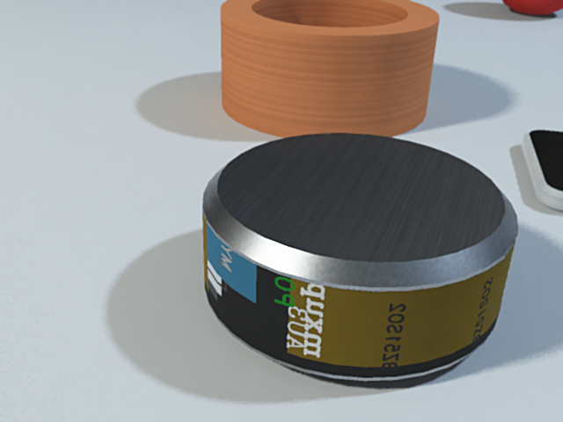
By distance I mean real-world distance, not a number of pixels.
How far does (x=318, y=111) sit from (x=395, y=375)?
0.518ft

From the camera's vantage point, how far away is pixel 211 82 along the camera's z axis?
37.0 centimetres

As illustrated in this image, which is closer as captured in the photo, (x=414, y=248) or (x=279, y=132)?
(x=414, y=248)

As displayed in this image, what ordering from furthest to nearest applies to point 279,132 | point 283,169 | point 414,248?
point 279,132 → point 283,169 → point 414,248

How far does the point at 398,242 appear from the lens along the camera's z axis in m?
0.154

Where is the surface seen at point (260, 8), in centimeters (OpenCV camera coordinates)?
(-1.1, -10.4, 33.8)

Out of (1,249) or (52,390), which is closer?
(52,390)

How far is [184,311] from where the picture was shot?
0.609ft

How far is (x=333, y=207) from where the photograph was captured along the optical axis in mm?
169

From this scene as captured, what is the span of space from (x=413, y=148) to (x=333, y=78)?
3.53 inches

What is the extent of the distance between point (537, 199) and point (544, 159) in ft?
0.073

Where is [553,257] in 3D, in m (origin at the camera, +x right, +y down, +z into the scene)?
(0.089, 0.015, 0.217)

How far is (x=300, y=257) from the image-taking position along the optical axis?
0.489 ft

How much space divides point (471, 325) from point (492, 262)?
0.017m

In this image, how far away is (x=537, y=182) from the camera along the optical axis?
254 mm

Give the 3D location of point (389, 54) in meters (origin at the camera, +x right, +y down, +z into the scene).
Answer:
(0.046, -0.068, 0.284)

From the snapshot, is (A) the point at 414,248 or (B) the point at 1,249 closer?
(A) the point at 414,248

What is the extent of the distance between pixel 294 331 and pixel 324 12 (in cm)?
24.6

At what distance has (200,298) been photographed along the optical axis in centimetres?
19.1

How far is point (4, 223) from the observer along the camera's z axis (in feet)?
0.740

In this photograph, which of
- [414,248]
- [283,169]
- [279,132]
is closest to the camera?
[414,248]

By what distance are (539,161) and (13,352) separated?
20.5 centimetres

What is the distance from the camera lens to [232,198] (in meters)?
0.171
